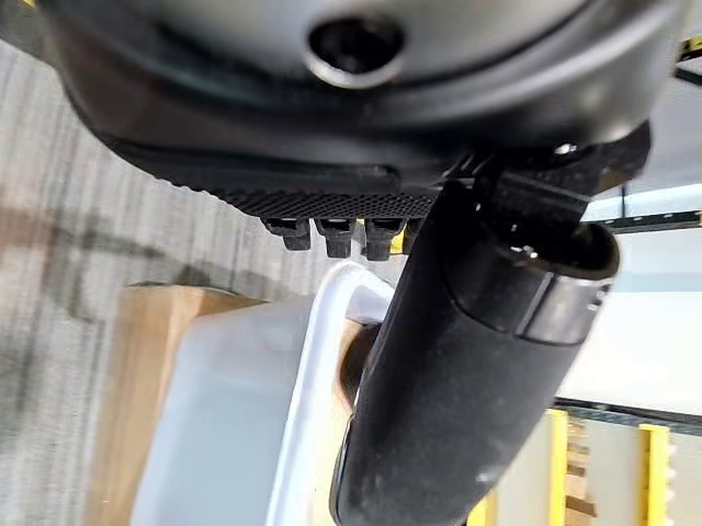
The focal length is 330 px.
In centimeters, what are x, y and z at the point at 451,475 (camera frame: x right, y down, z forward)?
(1.9, 4.4, 7.4)

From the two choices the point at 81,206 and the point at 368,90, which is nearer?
the point at 368,90

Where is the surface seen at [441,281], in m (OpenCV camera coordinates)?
(0.014, 0.001, 0.061)

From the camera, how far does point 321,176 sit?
6.4 centimetres

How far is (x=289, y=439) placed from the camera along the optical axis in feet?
0.941

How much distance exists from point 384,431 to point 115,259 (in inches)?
25.20

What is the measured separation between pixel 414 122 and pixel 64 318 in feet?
2.131

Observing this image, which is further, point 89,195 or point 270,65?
point 89,195

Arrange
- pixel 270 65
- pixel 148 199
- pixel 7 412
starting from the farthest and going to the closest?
pixel 148 199, pixel 7 412, pixel 270 65

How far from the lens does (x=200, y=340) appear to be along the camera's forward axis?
451 mm

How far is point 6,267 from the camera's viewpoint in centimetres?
44.5

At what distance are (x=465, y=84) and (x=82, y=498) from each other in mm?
756

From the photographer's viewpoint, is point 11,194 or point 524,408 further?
point 11,194

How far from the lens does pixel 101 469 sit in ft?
1.677

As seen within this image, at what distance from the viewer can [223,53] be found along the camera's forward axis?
4.5 centimetres

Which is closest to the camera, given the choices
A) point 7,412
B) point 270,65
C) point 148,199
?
point 270,65

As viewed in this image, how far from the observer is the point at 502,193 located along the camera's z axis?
2.23 inches

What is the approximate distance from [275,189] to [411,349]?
0.044 metres

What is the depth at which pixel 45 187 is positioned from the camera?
479 mm

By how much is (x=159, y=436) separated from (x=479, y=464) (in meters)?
0.512

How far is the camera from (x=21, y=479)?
0.453m

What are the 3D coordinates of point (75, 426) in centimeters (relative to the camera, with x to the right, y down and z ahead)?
(-45.2, 23.3, 50.7)

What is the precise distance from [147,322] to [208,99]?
557 mm
